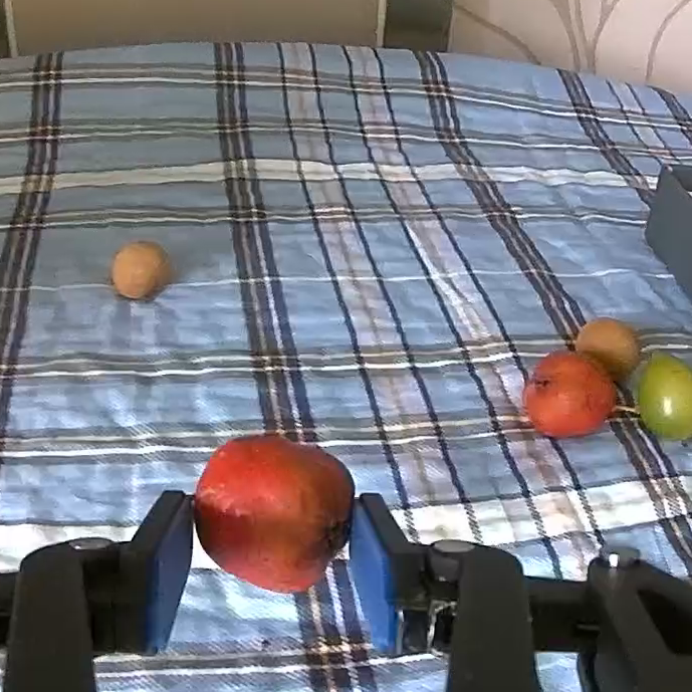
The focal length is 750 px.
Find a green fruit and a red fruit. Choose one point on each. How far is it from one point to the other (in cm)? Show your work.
Green fruit: at (673, 401), depth ~ 24.0 cm
Red fruit: at (271, 496), depth ~ 14.1 cm
Difference in the image plane ~ 14.3 cm
Depth difference = 24.0 - 14.1 = 9.9 cm
Total distance = sqrt(difference in the image plane**2 + depth difference**2) = sqrt(14.3**2 + 9.9**2) = 17.4 cm
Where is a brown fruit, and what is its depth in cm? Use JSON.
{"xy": [612, 342], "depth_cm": 26.3}
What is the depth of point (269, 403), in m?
0.26
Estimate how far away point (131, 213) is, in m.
0.35
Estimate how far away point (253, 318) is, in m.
0.29
